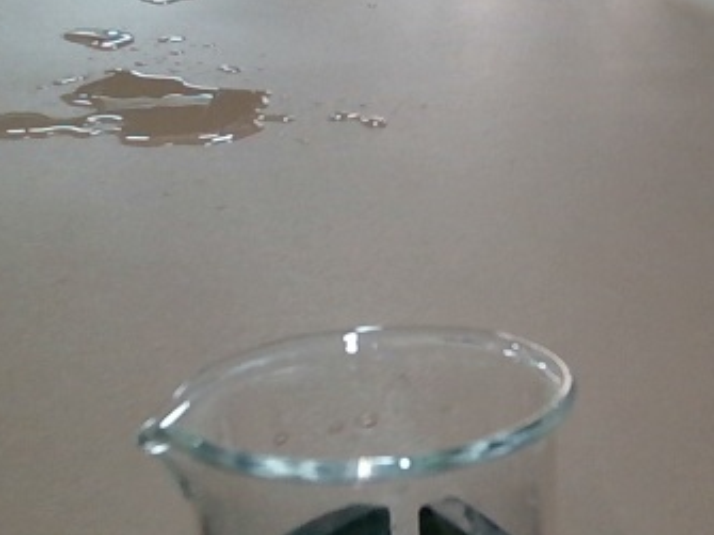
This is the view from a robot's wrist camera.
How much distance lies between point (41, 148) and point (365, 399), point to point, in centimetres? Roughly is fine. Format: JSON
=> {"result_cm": 27}
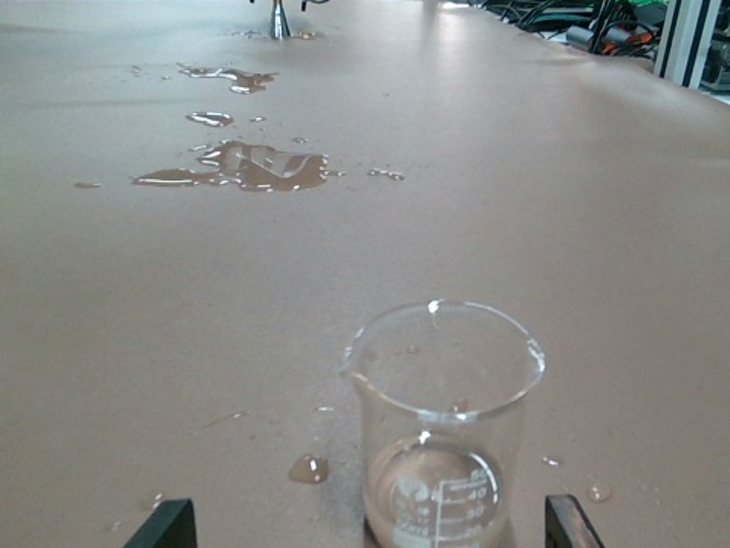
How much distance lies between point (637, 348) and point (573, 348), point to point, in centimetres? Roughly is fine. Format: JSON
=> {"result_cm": 3}
